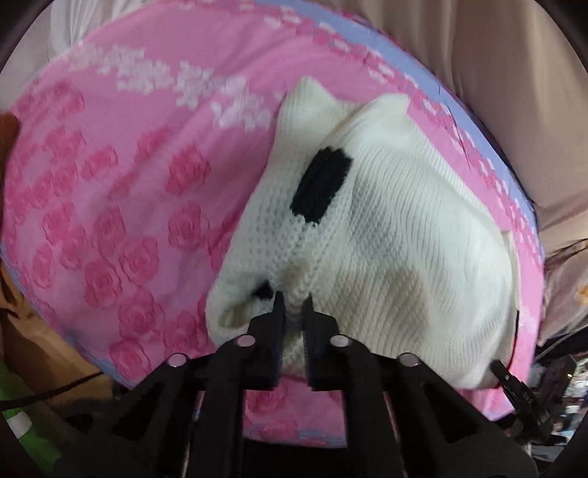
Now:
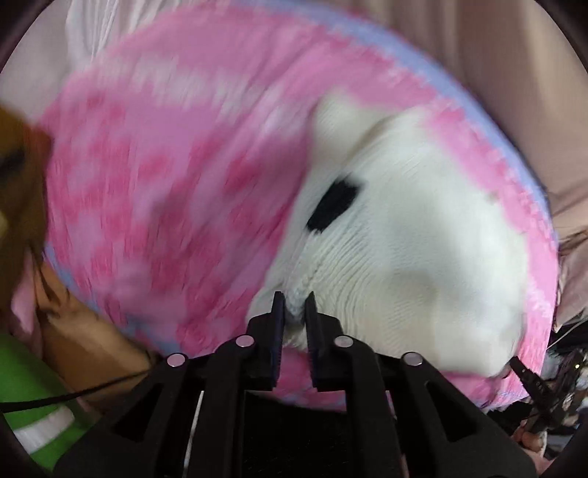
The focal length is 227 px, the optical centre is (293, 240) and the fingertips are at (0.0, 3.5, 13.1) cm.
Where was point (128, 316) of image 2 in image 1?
[64, 328]
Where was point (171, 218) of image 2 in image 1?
[106, 222]
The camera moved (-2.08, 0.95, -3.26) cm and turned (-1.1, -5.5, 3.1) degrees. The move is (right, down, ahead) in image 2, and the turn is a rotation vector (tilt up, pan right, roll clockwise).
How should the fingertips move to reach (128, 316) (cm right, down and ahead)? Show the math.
Match in image 1: (64, 328)
Lens distortion: too large to triangulate
Depth by eye ≈ 13.8 cm
Right of the camera ≈ -13.1 cm
Down from the camera ≈ 6.1 cm
From the fingertips = (right, down, depth) − fingertips = (-13.1, 6.1, 13.8) − (0.0, 3.5, 13.1) = (-13.1, 2.6, 0.7) cm
Is that point where the fingertips would close? no
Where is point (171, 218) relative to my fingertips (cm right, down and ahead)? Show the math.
Match in image 1: (106, 222)
Lens distortion: too large to triangulate
Depth by eye ≈ 16.3 cm
Right of the camera ≈ -9.8 cm
Down from the camera ≈ -1.8 cm
From the fingertips = (right, down, depth) − fingertips = (-9.8, -1.8, 16.3) − (0.0, 3.5, 13.1) = (-9.8, -5.3, 3.2) cm
Is that point where the fingertips would close? no
